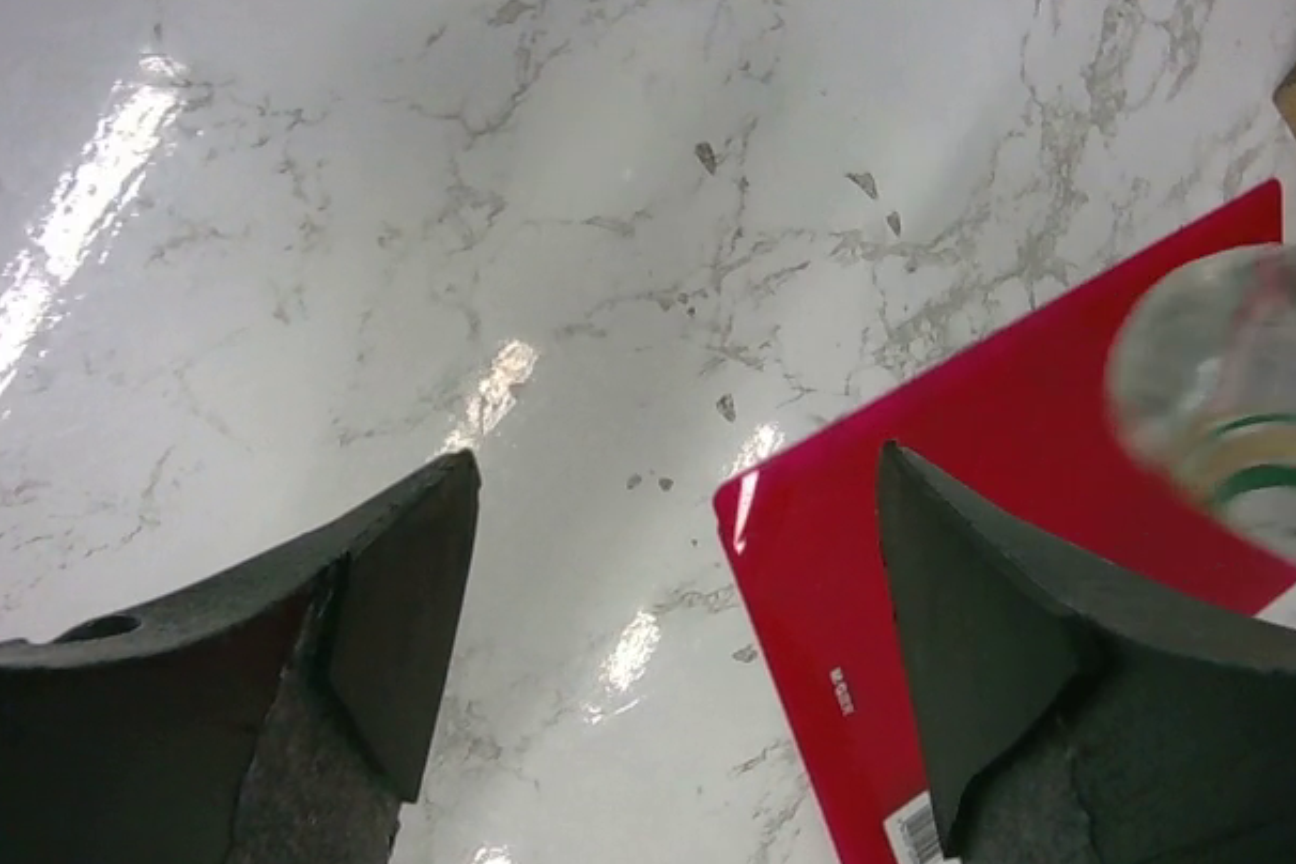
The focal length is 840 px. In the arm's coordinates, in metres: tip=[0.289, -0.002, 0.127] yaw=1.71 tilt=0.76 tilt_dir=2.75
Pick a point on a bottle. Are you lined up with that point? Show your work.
Bottle: pixel (1237, 313)
Spot straight below the gripper: (507, 341)
Gap right in the image ≈ 0.136 m
Gap up in the image ≈ 0.018 m
Image right, in the arm's axes = (cos(yaw), sin(yaw)) = (cos(1.71), sin(1.71)) = (-0.139, 0.990)
Image up, in the arm's axes = (-sin(yaw), cos(yaw)) = (-0.990, -0.139)
Move = gap right × image right + gap up × image up = 0.136 × (-0.139, 0.990) + 0.018 × (-0.990, -0.139) = (-0.037, 0.132) m
New position = tip + move = (0.289, -0.002) + (-0.037, 0.132) = (0.252, 0.130) m
Length of the move = √((-0.037)² + 0.132²) = 0.137 m
Lined up (within 0.02 m)? 0.137 ≥ 0.02, so no
